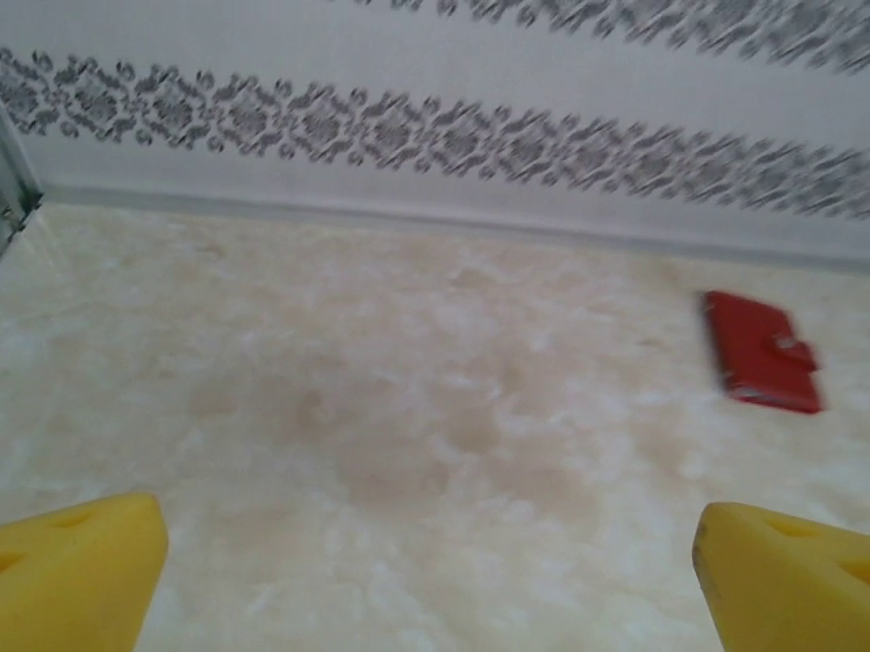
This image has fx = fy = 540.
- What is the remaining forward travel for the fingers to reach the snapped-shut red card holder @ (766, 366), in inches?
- 11.5 inches
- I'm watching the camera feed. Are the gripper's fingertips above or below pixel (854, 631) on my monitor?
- above
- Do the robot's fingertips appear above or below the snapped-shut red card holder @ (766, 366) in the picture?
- below
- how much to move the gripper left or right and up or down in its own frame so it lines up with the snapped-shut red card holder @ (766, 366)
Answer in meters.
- right 0.263 meters, down 0.135 meters
